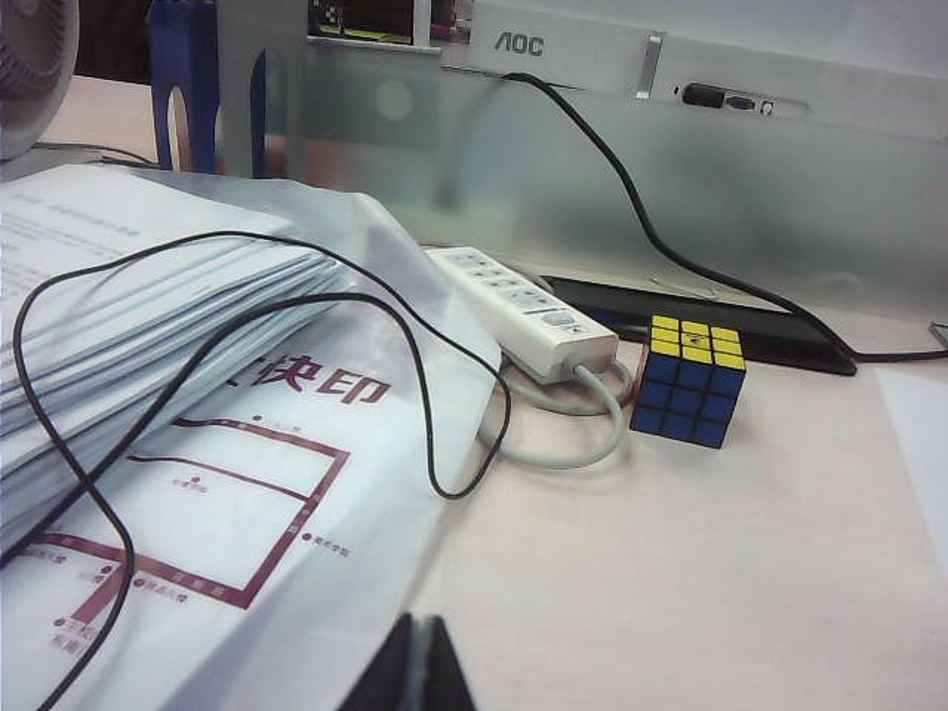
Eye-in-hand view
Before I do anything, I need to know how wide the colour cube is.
About 6 centimeters.
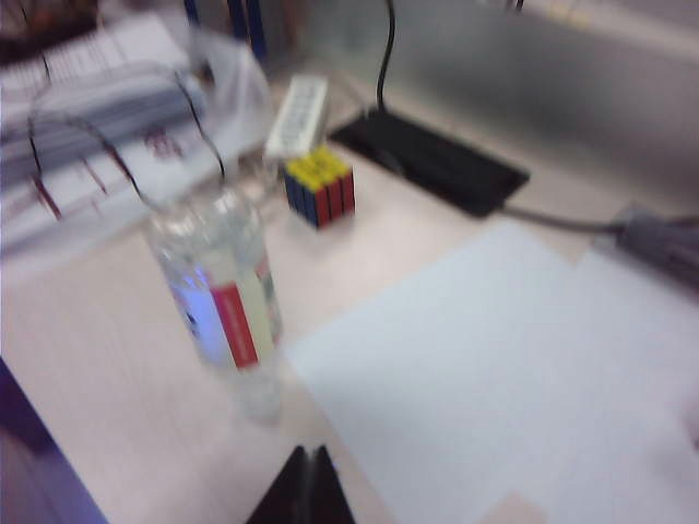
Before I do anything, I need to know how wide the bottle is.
About 6 centimeters.
